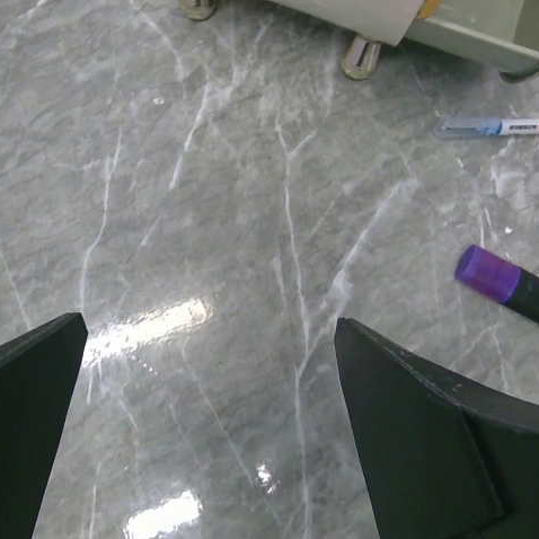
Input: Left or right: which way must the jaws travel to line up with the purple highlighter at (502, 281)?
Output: I'm going with right.
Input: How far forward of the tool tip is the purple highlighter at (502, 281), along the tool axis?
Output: The purple highlighter at (502, 281): 9.1 cm.
